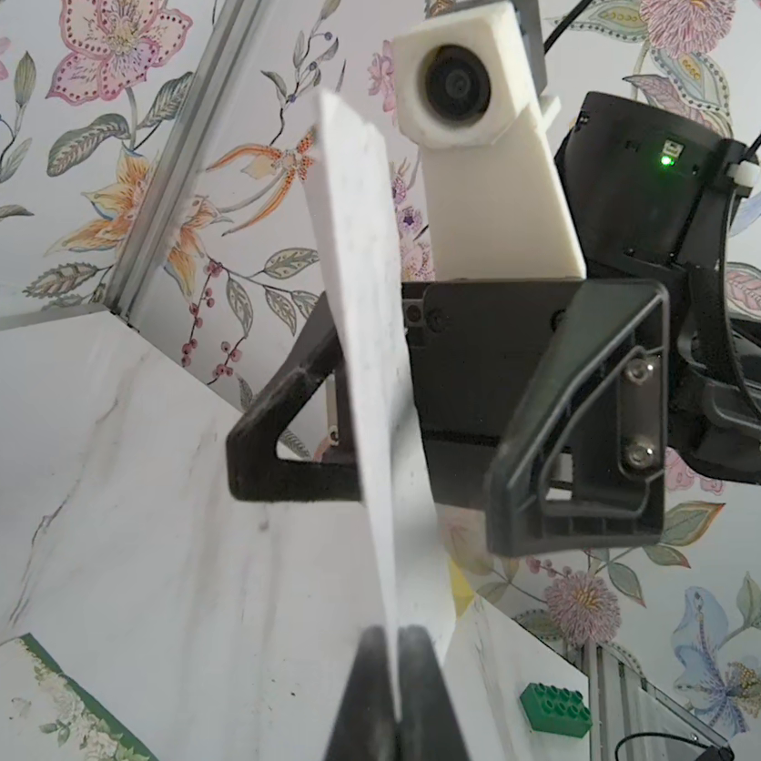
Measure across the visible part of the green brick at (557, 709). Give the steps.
Real span ~ 6.8 cm
Edges: (521, 704), (590, 715)
Apparent span = sqrt((590 - 521)**2 + (715 - 704)**2) = 70 px
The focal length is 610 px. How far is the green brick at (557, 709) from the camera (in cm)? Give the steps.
Depth = focal length * real span / apparent span = 610 * 6.8 / 70 = 59.3 cm
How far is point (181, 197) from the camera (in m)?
0.824
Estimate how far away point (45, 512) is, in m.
0.483
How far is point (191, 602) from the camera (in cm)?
48.5
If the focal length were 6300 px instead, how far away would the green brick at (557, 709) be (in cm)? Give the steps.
Depth = focal length * real span / apparent span = 6300 * 6.8 / 70 = 612.0 cm
